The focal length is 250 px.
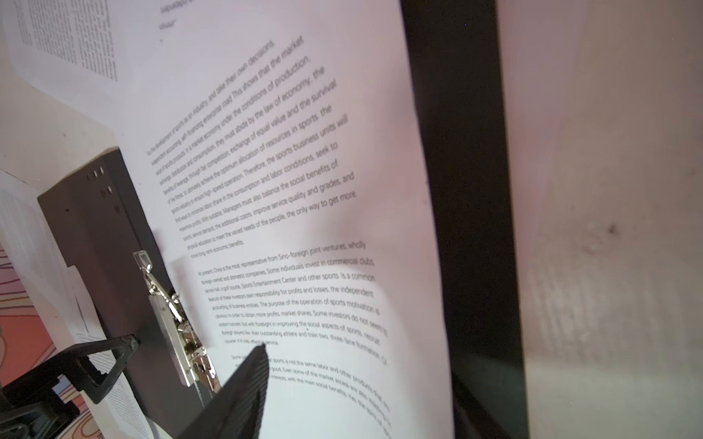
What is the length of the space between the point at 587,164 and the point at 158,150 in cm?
20.9

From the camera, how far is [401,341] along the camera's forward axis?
0.114 metres

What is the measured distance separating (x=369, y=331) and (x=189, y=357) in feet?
0.513

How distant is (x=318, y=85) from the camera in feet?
0.320

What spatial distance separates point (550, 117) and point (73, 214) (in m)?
0.402

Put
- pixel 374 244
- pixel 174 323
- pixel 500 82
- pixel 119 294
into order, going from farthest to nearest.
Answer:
pixel 119 294 → pixel 174 323 → pixel 374 244 → pixel 500 82

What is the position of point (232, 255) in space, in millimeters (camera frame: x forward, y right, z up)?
(153, -66, -21)

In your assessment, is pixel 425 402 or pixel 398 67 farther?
pixel 425 402

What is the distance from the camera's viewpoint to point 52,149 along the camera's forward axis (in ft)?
0.808

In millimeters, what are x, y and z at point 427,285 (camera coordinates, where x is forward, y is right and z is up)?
(101, 36, -25)

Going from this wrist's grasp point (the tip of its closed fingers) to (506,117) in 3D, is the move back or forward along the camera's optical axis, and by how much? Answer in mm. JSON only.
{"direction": "back", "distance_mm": 20}

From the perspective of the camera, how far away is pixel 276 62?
0.338 ft

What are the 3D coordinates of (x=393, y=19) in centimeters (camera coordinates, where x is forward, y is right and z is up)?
(8.0, 1.8, 6.1)

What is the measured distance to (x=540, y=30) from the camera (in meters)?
0.066

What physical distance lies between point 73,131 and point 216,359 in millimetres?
223

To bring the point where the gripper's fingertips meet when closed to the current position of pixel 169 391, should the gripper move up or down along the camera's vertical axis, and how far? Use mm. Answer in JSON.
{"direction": "down", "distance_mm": 130}

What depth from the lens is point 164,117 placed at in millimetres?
148

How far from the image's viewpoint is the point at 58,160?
0.247m

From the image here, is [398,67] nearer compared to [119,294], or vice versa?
[398,67]

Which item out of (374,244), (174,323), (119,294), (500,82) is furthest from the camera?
(119,294)

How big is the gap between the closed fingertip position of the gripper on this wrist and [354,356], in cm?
4.1

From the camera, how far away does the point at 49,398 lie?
255mm

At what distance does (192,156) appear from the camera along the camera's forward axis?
0.476 ft

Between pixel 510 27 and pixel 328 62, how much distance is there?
0.058 m

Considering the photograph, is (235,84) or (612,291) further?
(235,84)

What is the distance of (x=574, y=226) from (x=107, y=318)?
44.7 cm

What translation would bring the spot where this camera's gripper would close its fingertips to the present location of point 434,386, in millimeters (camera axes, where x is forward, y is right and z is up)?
(-19, 30, 3)
